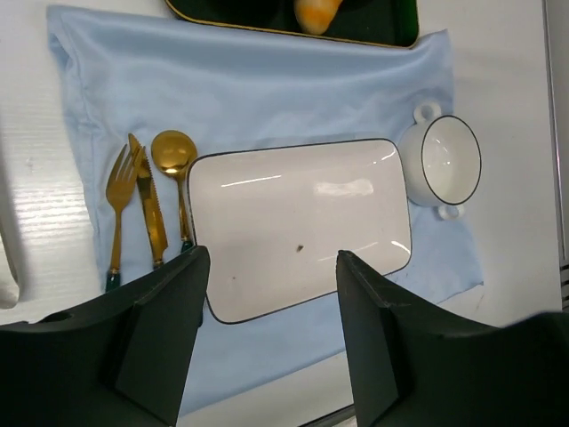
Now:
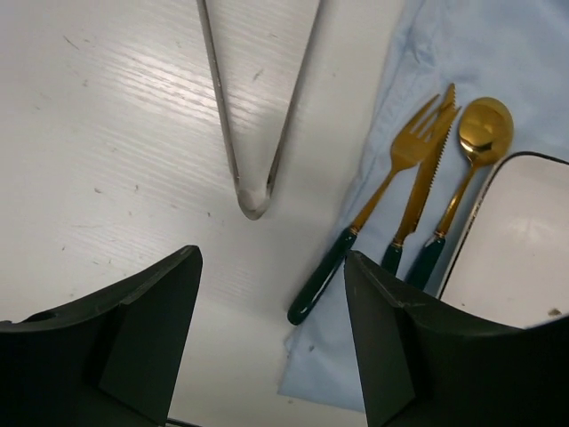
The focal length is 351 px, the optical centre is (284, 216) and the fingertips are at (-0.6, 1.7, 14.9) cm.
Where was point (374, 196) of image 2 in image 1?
[115, 237]
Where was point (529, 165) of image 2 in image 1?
[210, 163]
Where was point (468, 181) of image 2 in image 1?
[182, 192]
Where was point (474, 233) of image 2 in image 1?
[199, 224]
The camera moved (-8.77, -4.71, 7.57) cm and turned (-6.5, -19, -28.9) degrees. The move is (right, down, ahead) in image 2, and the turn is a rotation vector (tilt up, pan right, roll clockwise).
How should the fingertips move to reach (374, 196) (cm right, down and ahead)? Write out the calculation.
Same point in image 1: (115, 237)
Lens distortion: small
With the camera's turn undone = (115, 237) rotated by (6.5, 19, 28.9) degrees = (257, 148)
Disparity in x = 257 - 374 = -117 px
Pixels from centre = 257 - 284 = -27 px
Depth = (focal length × move right - pixels from centre × move ahead) / disparity = (351 × (-8.77) - (-27) × 7.57) / (-117) = (-3078.27 - (-204.39)) / (-117) = -2873.88 / (-117) = 24.6 cm
Right of the camera = (x - centre x) × depth / focal length = (374 - 284) × 24.6 / 351 = 6.3 cm
Down from the camera = (y - centre y) × depth / focal length = (196 - 216) × 24.6 / 351 = -1.4 cm
From the fingertips = (right, down, depth) - fingertips = (6.3, -1.4, 24.6) - (-0.6, 1.7, 14.9) = (6.9, -3.1, 9.7) cm
Between the fingers? no
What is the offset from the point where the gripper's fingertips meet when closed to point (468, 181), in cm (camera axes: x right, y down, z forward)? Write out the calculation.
Same point in image 1: (182, 192)
Lens distortion: small
With the camera's turn undone = (182, 192) rotated by (6.5, 19, 28.9) degrees = (329, 137)
Disparity in x = 329 - 468 = -139 px
Pixels from centre = 329 - 284 = 45 px
Depth = (focal length × move right - pixels from centre × move ahead) / disparity = (351 × (-8.77) - 45 × 7.57) / (-139) = (-3078.27 - 340.65) / (-139) = -3418.92 / (-139) = 24.6 cm
Right of the camera ≈ 13.1 cm
Down from the camera ≈ -2.5 cm
From the fingertips = (right, down, depth) - fingertips = (13.1, -2.5, 24.6) - (-0.6, 1.7, 14.9) = (13.7, -4.2, 9.7) cm
Between the fingers? no
